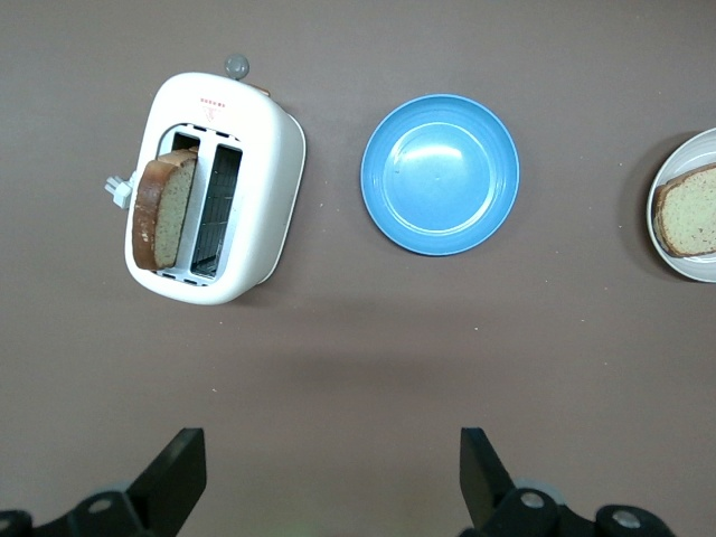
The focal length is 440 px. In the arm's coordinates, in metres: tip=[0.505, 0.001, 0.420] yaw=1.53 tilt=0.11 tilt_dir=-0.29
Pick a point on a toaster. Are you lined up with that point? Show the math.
Toaster: at (250, 145)
Where the gripper would land: (361, 259)
Gap right in the image ~ -0.099 m
Gap up in the image ~ 0.135 m
Image right, in the arm's axes = (cos(yaw), sin(yaw)) = (cos(1.53), sin(1.53)) = (0.041, 0.999)
Image up, in the arm's axes = (-sin(yaw), cos(yaw)) = (-0.999, 0.041)
Move = gap right * image right + gap up * image up = -0.099 * (0.041, 0.999) + 0.135 * (-0.999, 0.041) = (-0.139, -0.093) m
New position = tip + move = (0.505, 0.001) + (-0.139, -0.093) = (0.366, -0.092) m
Length of the move = sqrt((-0.139)**2 + (-0.093)**2) = 0.167 m
Lined up (within 0.02 m)? 0.167 >= 0.02, so no
